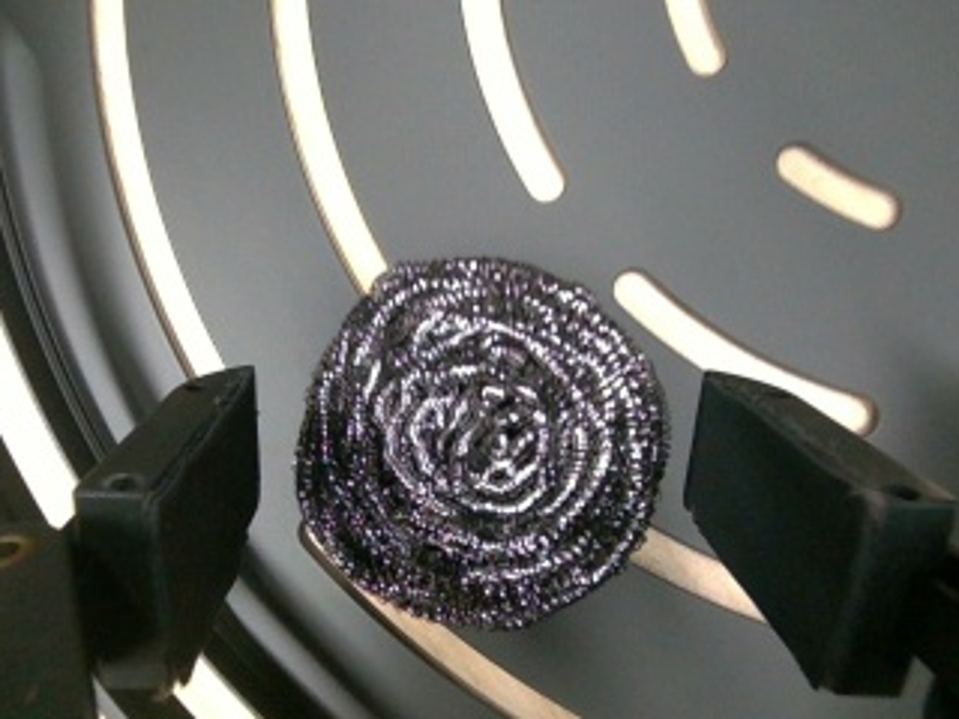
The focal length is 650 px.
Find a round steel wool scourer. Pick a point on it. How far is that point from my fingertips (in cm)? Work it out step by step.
Where the fingertips would meet: pixel (461, 397), depth ≈ 11.2 cm
Round steel wool scourer: pixel (480, 456), depth ≈ 9.6 cm
Forward = object depth - fingertip depth = 9.6 - 11.2 = -1.6 cm
Right of the fingertips ≈ 0.2 cm
Down from the fingertips ≈ 0.8 cm
Distance = sqrt(forward^2 + right^2 + down^2) = sqrt((-1.6)^2 + 0.2^2 + 0.8^2) = 1.8 cm
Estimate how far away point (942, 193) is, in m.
0.13
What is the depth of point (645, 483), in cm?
9.7
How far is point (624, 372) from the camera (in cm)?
9.6
